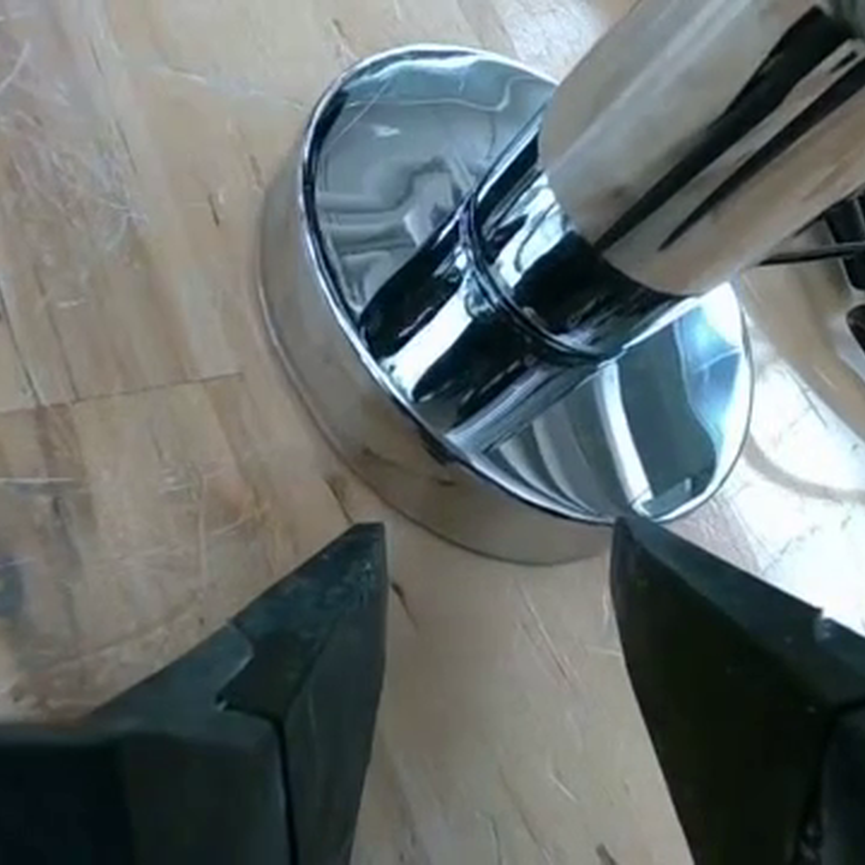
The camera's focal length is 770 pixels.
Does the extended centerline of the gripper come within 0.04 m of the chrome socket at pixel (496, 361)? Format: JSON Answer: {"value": true}
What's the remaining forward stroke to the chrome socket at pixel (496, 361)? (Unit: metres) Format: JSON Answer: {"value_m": 0.010}
